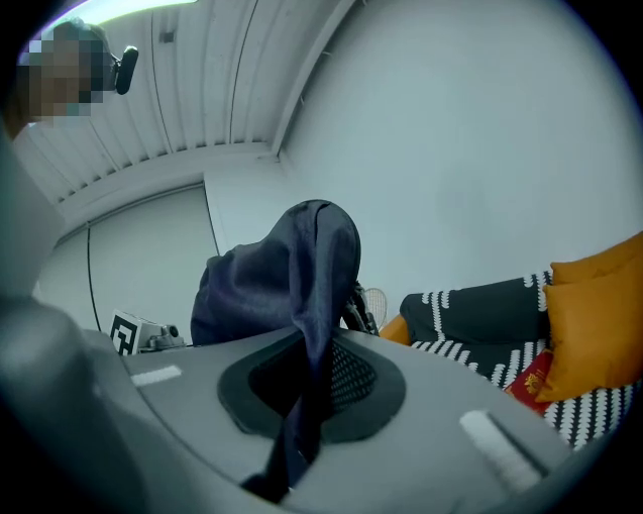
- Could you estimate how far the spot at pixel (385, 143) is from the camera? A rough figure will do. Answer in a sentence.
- The spot at pixel (385, 143) appears at a camera distance of 34in.
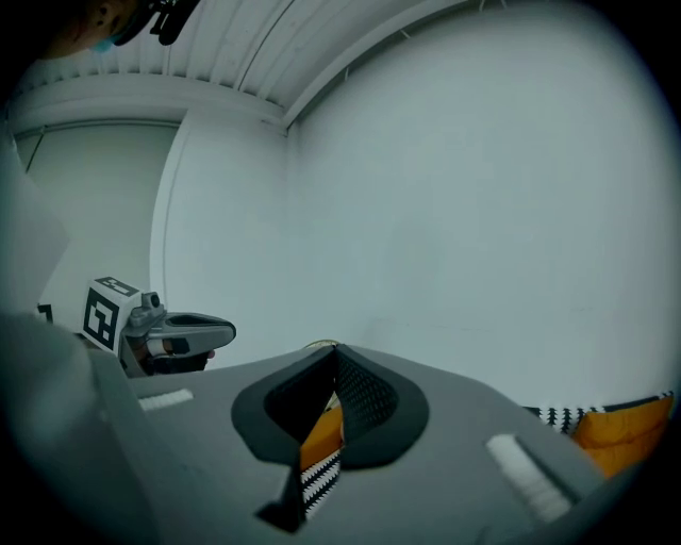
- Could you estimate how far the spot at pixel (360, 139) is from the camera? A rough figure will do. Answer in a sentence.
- The spot at pixel (360, 139) appears at a camera distance of 34in.
